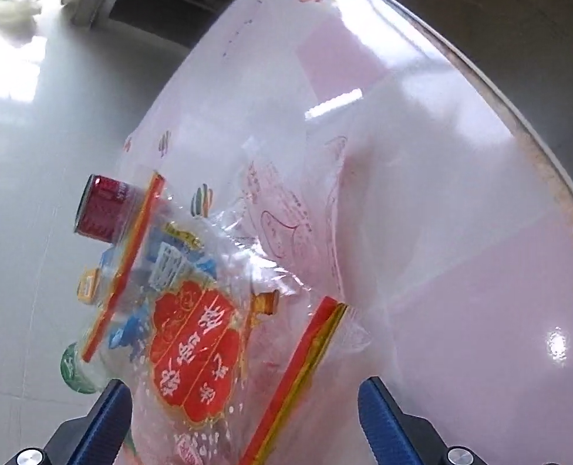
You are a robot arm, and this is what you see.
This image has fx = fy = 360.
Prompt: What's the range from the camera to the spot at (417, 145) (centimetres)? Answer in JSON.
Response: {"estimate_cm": 13.7}

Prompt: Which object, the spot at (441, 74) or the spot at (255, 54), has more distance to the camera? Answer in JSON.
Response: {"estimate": "spot at (255, 54)"}

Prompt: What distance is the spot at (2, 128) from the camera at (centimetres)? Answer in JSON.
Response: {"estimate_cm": 58.2}

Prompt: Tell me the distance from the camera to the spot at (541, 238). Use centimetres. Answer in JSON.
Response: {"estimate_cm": 8.8}

